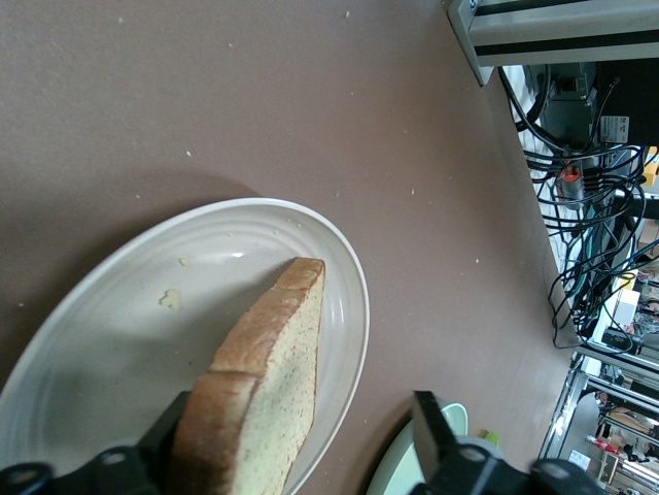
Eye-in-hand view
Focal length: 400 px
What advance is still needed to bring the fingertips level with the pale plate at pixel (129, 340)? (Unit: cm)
Ignoring sideways offset, the pale plate at pixel (129, 340) is ahead of the fingertips along the gripper's pointing direction by 0.6 cm.
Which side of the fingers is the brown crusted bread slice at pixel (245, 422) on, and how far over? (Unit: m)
In the left-right direction, the brown crusted bread slice at pixel (245, 422) is displaced from the claw by 0.015 m left.
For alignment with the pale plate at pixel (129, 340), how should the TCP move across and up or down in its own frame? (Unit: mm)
To line the gripper up with the pale plate at pixel (129, 340) in its own frame, it should move 76 mm left and 24 mm up.
